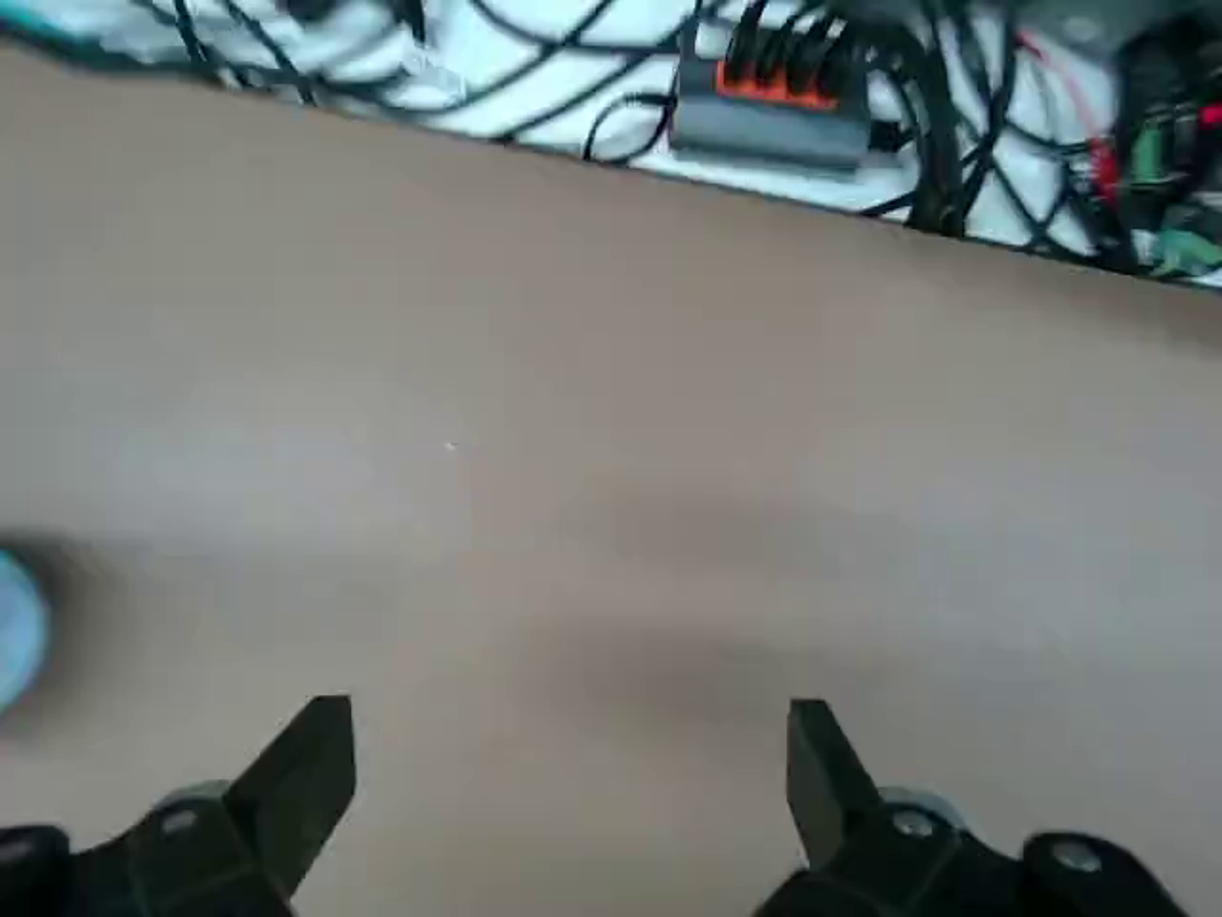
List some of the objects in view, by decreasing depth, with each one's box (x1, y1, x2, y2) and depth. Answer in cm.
gray terminal block: [668, 57, 871, 172]; 35.5 cm
light blue round object: [0, 552, 50, 711]; 31.1 cm

